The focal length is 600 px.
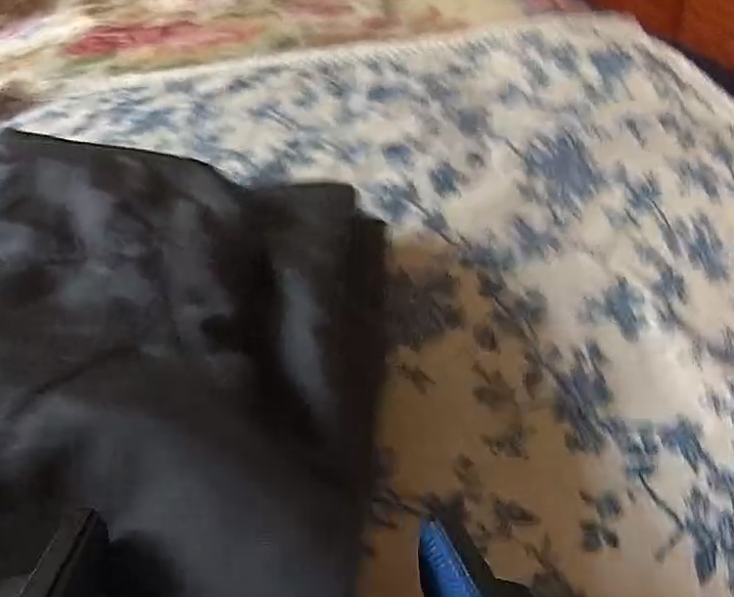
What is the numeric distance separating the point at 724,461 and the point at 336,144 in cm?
35.7

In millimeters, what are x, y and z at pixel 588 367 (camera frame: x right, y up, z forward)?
(106, -30, 270)

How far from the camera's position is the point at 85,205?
0.837 feet

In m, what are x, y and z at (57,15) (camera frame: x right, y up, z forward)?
(-0.640, 0.644, 1.085)

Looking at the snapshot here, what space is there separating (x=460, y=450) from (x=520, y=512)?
0.124ft

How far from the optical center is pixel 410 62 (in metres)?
0.61

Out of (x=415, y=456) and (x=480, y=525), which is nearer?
(x=480, y=525)

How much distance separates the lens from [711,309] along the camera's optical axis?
0.29 m

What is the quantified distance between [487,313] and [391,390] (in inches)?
2.85

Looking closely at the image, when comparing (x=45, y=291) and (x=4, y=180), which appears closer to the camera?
(x=45, y=291)

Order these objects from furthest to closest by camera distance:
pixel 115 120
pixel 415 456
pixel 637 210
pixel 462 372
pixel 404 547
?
1. pixel 115 120
2. pixel 637 210
3. pixel 462 372
4. pixel 415 456
5. pixel 404 547

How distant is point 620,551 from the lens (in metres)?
0.19

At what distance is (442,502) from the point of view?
220 millimetres

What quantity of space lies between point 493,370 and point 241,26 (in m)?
0.76

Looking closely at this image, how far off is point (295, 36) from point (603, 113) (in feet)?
1.45

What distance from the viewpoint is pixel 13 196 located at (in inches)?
10.33

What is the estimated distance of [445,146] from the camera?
17.57 inches

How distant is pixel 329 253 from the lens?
0.25 metres

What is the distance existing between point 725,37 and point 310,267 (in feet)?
2.51

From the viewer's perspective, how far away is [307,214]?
27.7cm

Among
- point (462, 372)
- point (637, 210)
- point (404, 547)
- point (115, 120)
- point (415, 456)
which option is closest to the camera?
point (404, 547)

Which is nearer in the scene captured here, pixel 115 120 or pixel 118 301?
pixel 118 301

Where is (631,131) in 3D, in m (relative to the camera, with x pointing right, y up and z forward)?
(0.213, 0.134, 0.434)
